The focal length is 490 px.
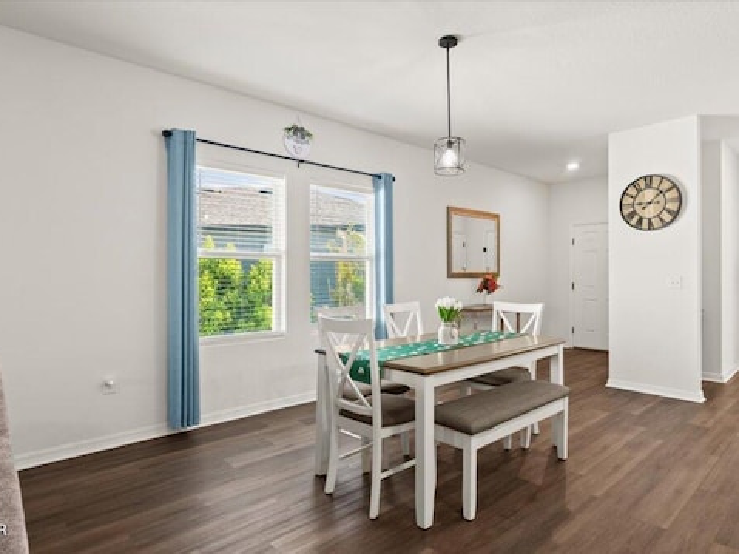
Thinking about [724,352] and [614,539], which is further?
[724,352]

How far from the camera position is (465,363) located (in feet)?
8.26

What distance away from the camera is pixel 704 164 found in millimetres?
5245

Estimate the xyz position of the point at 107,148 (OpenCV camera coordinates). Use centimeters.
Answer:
(-177, -87, 342)

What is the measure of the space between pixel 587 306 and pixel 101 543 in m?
6.92

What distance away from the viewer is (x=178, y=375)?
11.8ft

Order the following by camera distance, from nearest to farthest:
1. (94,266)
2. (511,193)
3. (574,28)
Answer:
(574,28) → (94,266) → (511,193)

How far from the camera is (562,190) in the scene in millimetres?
7645

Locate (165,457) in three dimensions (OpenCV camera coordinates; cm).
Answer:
(-132, 118, 325)

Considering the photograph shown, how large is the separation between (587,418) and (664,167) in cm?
260

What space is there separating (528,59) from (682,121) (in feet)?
7.34

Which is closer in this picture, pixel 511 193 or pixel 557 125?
pixel 557 125

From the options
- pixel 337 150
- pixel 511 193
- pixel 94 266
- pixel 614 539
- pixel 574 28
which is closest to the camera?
pixel 614 539

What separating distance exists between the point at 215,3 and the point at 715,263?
547cm

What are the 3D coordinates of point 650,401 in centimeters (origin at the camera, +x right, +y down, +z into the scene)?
(261, 116, 438)

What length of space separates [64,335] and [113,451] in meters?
0.84

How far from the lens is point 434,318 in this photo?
567 centimetres

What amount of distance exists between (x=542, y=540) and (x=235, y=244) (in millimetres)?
3073

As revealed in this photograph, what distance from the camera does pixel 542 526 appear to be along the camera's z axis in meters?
2.28

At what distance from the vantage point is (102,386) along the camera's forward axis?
3.40 meters

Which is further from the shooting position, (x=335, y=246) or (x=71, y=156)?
(x=335, y=246)

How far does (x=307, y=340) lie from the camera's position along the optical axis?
4524 millimetres

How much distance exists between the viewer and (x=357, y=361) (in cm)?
261
